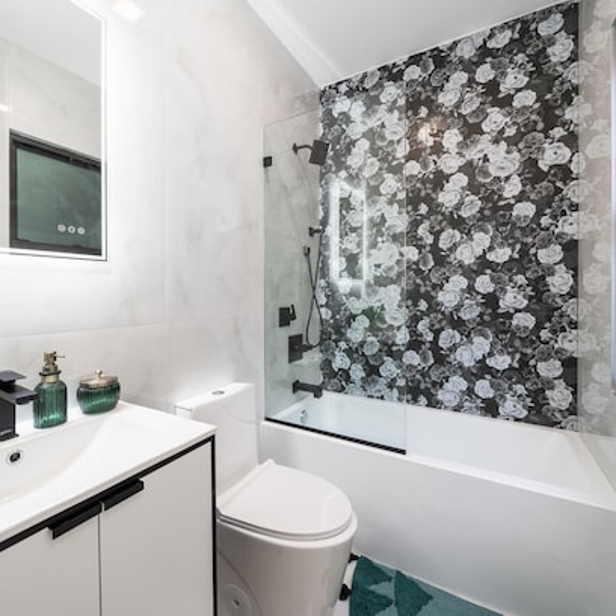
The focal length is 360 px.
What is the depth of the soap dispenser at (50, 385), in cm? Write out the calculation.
Edges: (50, 351), (50, 428)
True size ~ 21.3 cm
Apparent size = 428 - 351 = 77 px
Distance = focal length * true size / apparent size = 360 * 21.3 / 77 = 99.6 cm
